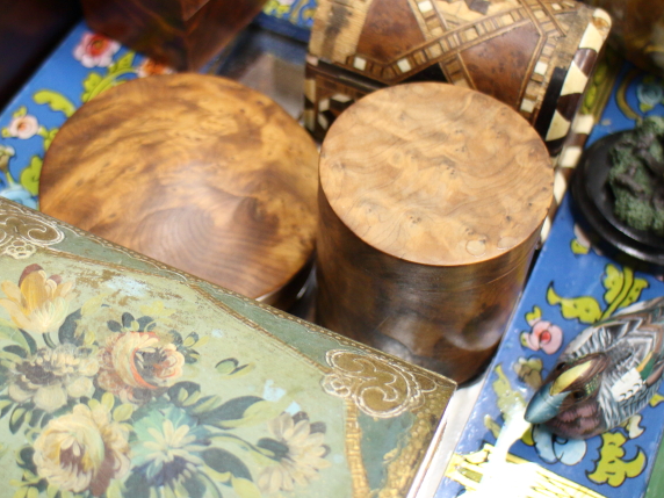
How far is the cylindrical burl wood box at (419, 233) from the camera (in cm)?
32.8
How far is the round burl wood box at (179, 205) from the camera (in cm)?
40.3
